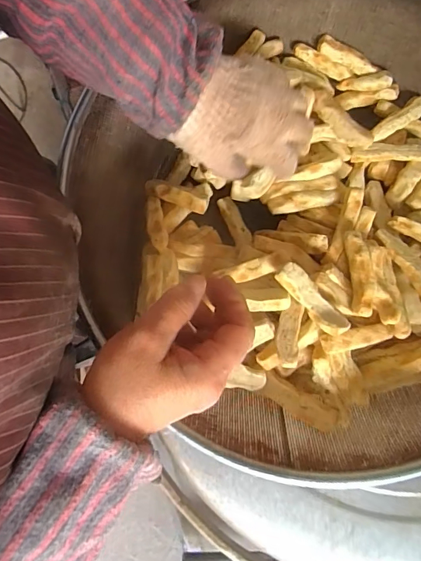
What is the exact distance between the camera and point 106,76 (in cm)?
29.0

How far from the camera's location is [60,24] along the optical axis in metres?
0.266

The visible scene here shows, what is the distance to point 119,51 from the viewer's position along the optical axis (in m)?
0.273

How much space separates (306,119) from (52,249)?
0.246 m

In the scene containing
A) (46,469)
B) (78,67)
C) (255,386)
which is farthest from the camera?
(255,386)

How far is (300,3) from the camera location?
0.394m

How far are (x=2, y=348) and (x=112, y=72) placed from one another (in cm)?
20.5

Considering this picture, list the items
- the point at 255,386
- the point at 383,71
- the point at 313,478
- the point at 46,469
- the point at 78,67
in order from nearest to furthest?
the point at 46,469, the point at 78,67, the point at 313,478, the point at 255,386, the point at 383,71

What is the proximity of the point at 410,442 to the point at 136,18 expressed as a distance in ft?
1.263

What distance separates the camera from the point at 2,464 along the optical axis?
0.224m

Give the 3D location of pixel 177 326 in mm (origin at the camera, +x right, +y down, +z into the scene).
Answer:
(-21, 27, 273)

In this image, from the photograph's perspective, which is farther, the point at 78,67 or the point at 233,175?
the point at 233,175

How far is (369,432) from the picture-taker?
15.16 inches

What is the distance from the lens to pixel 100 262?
0.382m

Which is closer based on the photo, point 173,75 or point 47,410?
point 47,410

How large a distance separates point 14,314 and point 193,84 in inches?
8.09

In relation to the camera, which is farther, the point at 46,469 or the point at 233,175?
the point at 233,175

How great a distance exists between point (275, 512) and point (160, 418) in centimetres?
24.7

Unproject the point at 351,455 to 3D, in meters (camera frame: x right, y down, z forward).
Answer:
(0.111, 0.134, 0.364)

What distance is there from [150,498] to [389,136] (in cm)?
111.6

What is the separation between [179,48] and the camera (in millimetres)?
294

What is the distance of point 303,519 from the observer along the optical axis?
1.487 feet

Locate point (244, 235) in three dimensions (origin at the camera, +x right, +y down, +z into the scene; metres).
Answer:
(0.035, -0.050, 0.439)
